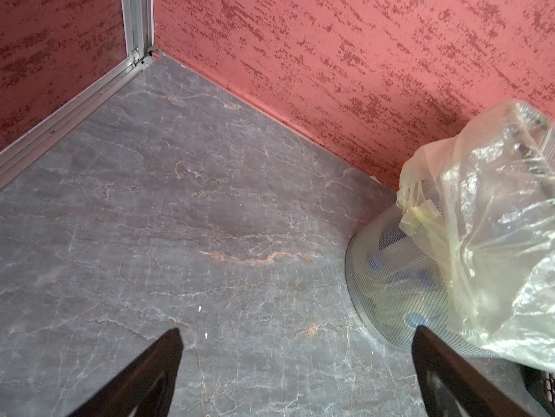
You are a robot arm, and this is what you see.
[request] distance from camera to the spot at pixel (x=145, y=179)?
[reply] about 13.3 inches
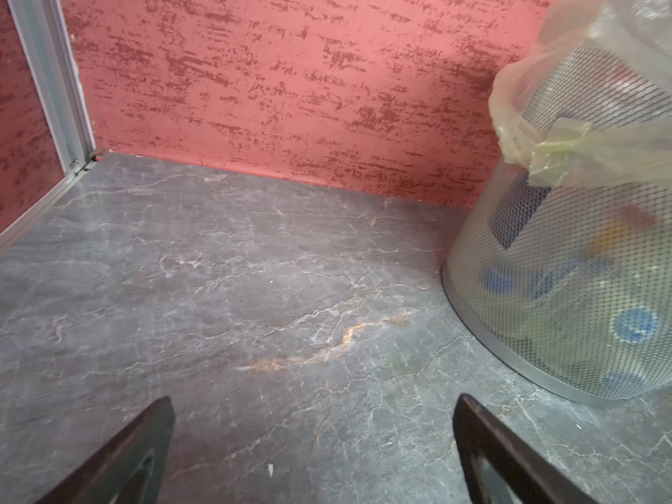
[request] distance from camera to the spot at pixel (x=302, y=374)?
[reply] about 8.8 inches
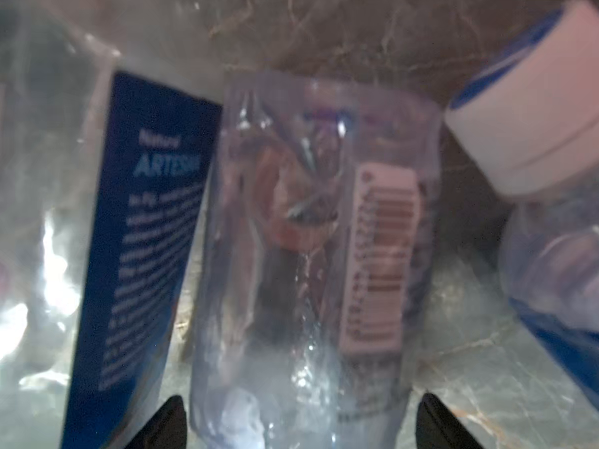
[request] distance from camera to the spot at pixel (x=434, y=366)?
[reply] about 4.7 inches
